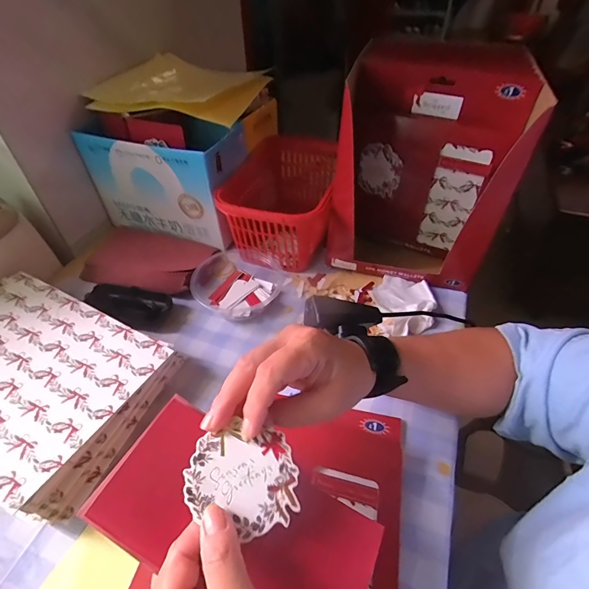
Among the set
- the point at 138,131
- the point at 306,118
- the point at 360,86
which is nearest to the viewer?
the point at 360,86

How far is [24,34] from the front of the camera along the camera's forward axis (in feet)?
1.437

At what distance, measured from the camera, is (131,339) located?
1.281 ft

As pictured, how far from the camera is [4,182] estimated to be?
0.498 metres

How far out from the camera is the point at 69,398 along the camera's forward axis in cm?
34.3

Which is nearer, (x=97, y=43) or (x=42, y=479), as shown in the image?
(x=42, y=479)

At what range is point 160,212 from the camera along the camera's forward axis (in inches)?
21.95

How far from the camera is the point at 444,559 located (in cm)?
28.8

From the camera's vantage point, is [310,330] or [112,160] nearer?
[310,330]

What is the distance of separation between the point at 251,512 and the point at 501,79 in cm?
45.1

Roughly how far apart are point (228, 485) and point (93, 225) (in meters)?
0.512

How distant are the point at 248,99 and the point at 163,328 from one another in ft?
1.126

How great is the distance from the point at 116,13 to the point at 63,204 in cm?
29.6

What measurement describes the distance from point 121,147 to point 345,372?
1.425ft

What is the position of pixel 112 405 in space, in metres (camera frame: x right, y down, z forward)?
(-0.169, 0.103, 0.337)

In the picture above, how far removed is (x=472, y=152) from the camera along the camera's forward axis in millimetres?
418

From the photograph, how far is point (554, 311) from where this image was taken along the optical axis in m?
1.378

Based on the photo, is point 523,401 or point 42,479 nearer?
point 42,479

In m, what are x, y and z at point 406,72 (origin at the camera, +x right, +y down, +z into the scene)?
(0.126, -0.249, 0.407)

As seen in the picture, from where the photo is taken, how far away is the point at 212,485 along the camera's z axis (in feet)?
0.756

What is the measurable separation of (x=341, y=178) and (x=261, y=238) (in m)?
0.136

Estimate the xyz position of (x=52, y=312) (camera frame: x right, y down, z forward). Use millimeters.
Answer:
(-279, 20, 418)

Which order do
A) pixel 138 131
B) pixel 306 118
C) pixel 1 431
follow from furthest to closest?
pixel 306 118 > pixel 138 131 > pixel 1 431
